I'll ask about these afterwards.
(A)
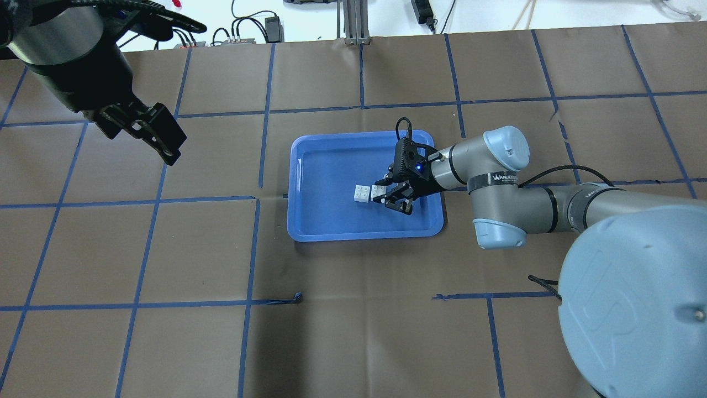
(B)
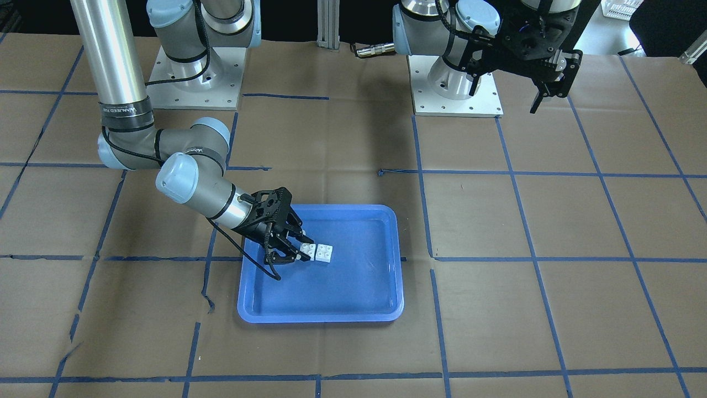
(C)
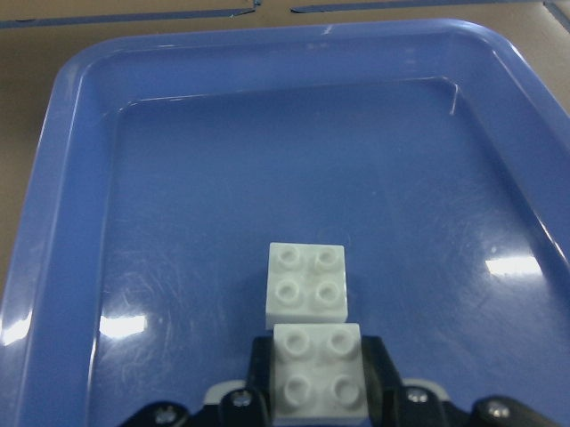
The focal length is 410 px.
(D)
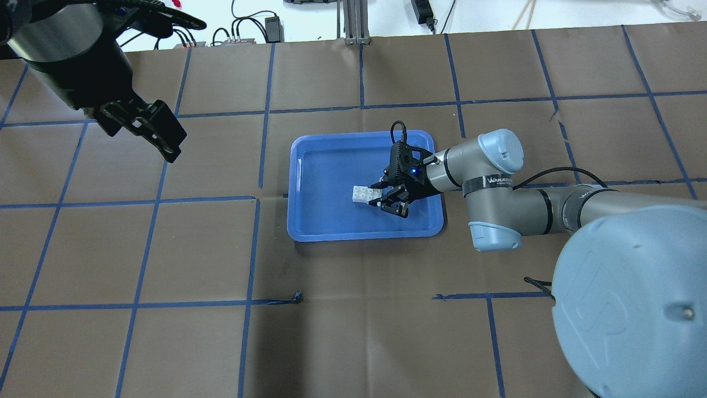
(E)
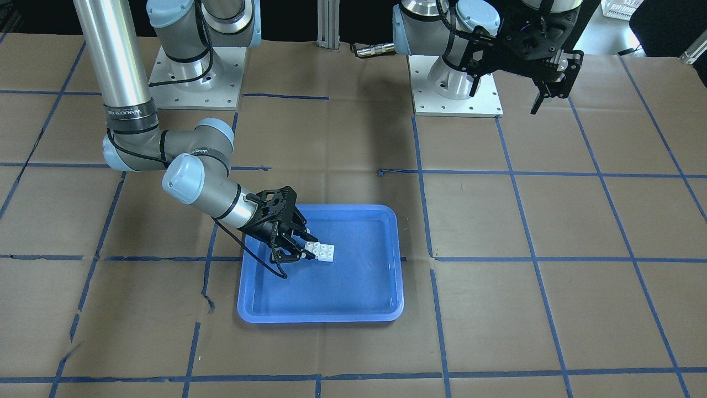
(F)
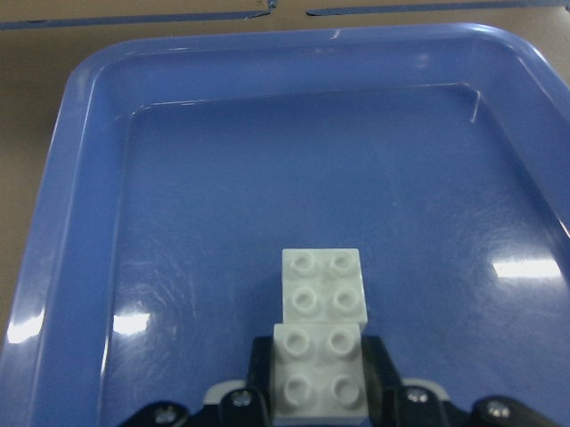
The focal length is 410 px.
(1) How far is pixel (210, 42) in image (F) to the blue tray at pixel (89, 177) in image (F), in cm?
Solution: 10.5 cm
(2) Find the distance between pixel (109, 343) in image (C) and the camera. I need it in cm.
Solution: 17.1 cm
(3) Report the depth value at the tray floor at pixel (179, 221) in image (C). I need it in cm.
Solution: 20.7 cm
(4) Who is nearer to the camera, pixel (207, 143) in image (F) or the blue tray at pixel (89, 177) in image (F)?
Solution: The blue tray at pixel (89, 177) in image (F)
